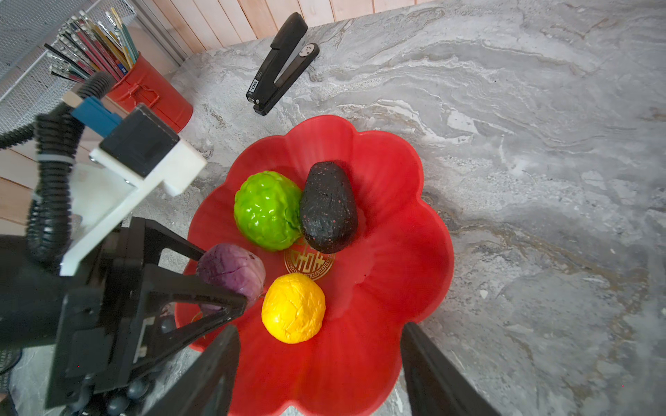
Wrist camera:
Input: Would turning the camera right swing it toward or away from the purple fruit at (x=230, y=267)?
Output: away from
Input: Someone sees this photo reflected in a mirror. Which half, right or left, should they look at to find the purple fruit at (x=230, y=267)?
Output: right
